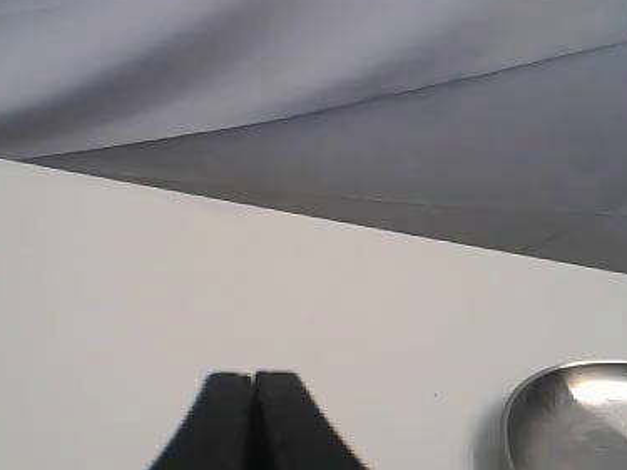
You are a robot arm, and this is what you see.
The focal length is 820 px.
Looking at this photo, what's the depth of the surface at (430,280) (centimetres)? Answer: around 62.1 centimetres
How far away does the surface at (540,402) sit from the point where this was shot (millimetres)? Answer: around 491 millimetres
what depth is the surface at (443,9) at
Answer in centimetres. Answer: around 97.1 centimetres
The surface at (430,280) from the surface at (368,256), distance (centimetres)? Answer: around 5.1 centimetres
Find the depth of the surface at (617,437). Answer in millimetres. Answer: around 486 millimetres
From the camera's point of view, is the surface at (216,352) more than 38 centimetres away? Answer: yes
